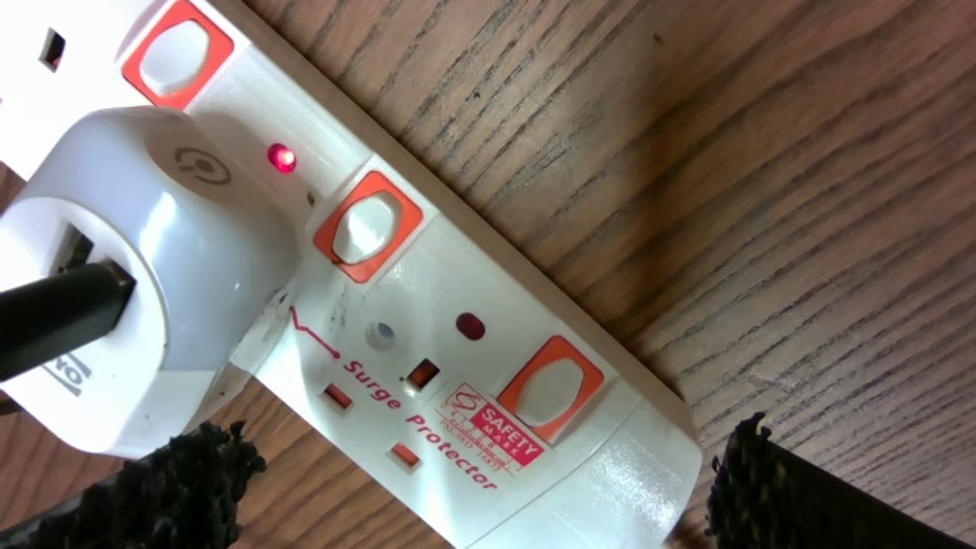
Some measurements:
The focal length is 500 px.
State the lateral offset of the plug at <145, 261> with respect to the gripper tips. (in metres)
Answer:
Roughly 0.054 m left for the plug at <145, 261>.
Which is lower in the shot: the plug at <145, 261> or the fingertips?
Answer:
The fingertips are lower in the shot.
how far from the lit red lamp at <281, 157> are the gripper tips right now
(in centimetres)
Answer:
Distance is 7.5 cm.
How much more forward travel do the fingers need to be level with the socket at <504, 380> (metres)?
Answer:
Roughly 0.020 m.
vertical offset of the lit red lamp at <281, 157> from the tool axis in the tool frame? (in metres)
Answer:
The gripper should go 0.049 m up.
